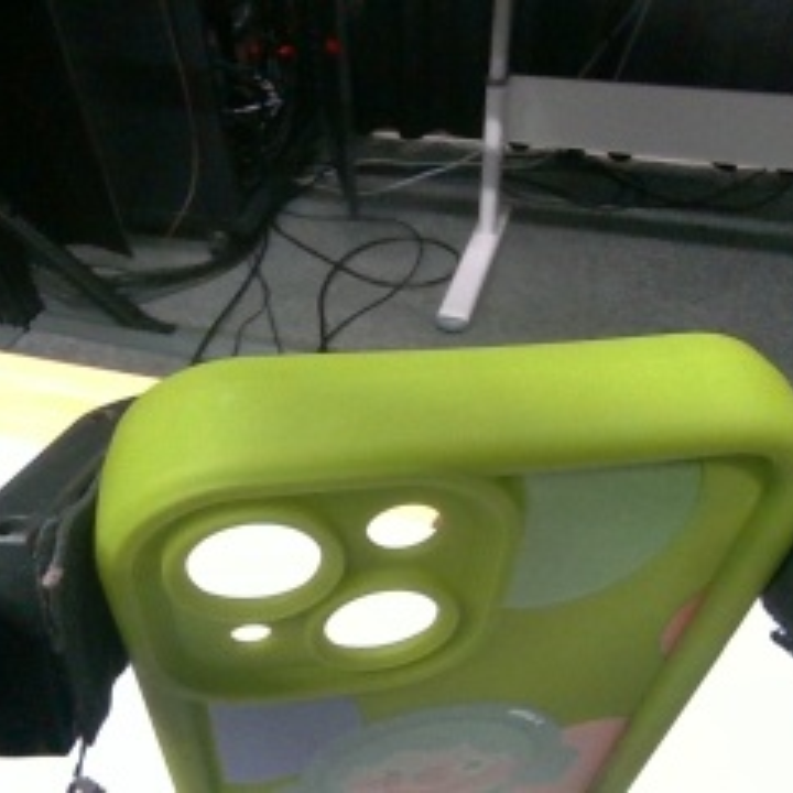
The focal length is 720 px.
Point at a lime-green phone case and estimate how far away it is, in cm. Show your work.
Location: (444, 546)
Edge pixels: (106, 592), (785, 554)
Size in pixels = sqrt((785 - 106)^2 + (592 - 554)^2) = 680 px
Actual size ≈ 7.2 cm
Depth = focal length * actual size / size in pixels = 720 * 7.2 / 680 = 7.6 cm
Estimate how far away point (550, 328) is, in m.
1.54
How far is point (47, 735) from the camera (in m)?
0.07
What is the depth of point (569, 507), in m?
0.07
